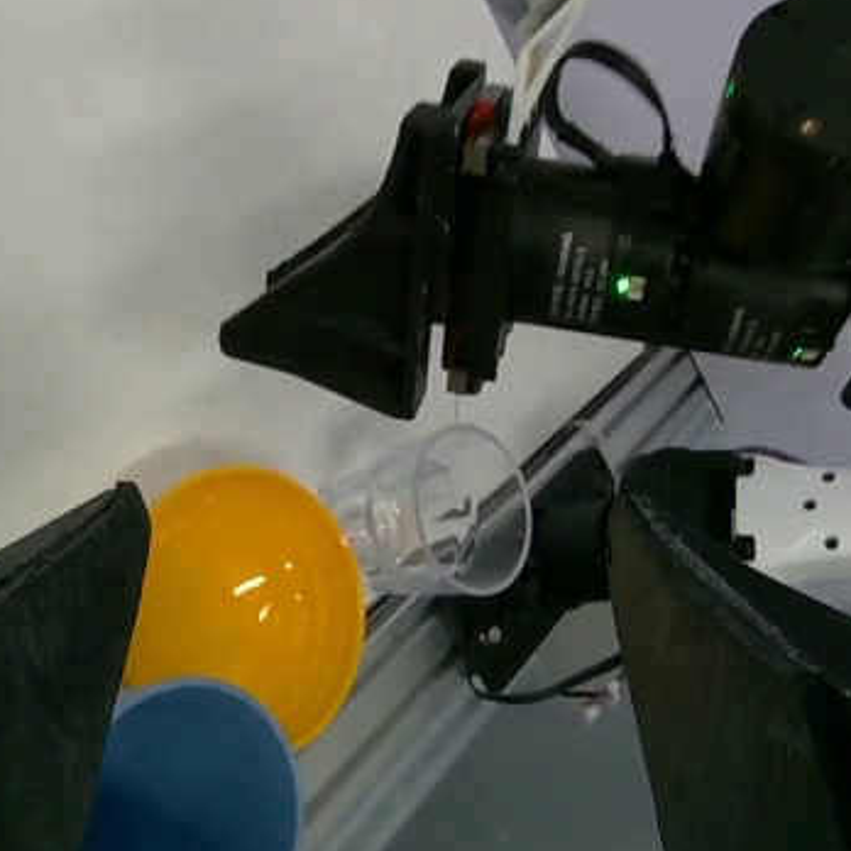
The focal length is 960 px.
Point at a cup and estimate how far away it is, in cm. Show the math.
Pixel: (434, 519)
Opposite edges: (400, 445), (481, 596)
Apparent size = sqrt((481 - 400)^2 + (596 - 445)^2) = 171 px
True size: about 8.6 cm
Depth = focal length * true size / apparent size = 960 * 8.6 / 171 = 48.3 cm
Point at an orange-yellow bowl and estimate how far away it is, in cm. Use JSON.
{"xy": [250, 605], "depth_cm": 44.3}
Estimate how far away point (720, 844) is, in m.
0.10
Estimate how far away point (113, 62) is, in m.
0.49
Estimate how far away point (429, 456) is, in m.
0.47
